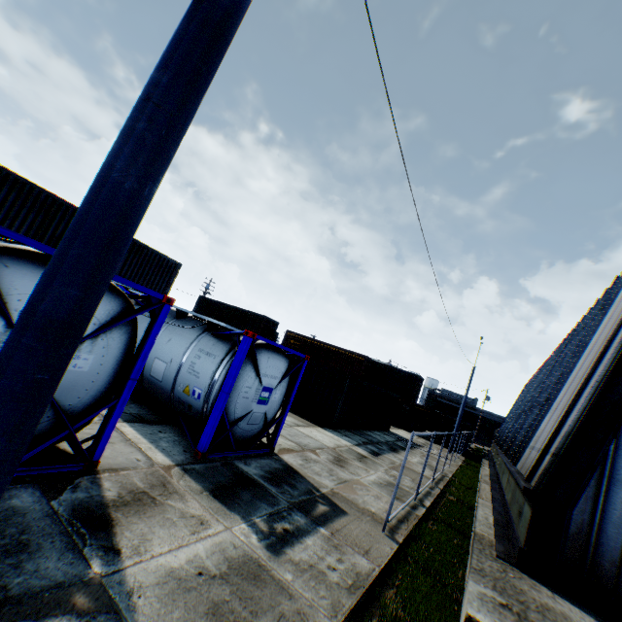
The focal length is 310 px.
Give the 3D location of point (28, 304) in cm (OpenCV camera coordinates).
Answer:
(-145, -3, 160)

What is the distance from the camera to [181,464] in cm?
634

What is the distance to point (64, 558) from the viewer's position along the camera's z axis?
10.8 feet

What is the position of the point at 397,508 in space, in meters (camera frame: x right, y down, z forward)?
(2.36, 5.43, 8.53)

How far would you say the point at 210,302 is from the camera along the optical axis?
40000 millimetres

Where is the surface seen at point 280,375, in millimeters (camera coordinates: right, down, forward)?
(-872, 1841, 8859)

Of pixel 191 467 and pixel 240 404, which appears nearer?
pixel 191 467

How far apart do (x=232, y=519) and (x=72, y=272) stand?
5036mm

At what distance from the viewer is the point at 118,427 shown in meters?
6.91

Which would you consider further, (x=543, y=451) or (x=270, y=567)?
(x=543, y=451)

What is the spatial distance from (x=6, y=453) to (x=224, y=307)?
125 ft

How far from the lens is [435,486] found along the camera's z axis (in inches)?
505

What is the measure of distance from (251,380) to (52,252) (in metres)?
4.95

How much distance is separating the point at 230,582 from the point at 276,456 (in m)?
5.27

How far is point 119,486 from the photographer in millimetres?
4840

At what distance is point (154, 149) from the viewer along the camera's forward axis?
180cm

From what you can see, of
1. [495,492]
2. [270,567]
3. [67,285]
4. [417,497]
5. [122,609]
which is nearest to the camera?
[67,285]

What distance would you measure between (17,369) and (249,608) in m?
3.76

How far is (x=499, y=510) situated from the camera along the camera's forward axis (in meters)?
10.4

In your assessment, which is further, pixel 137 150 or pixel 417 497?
pixel 417 497

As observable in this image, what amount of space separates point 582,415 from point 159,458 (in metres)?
8.79

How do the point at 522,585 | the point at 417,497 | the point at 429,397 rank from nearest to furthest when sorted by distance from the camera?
the point at 522,585 → the point at 417,497 → the point at 429,397

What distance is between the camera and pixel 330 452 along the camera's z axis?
38.7 feet
